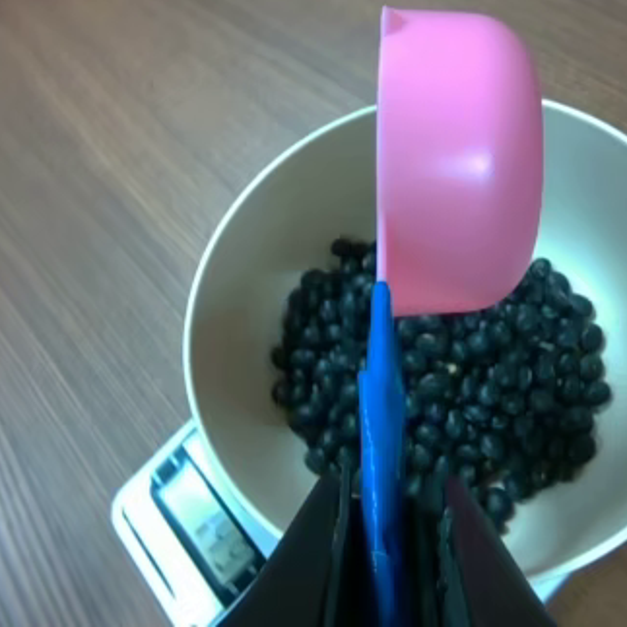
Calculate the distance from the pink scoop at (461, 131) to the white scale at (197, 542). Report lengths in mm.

210 mm

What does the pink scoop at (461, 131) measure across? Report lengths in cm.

3.6 cm

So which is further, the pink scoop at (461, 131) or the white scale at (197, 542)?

the white scale

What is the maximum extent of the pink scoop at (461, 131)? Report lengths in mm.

69 mm

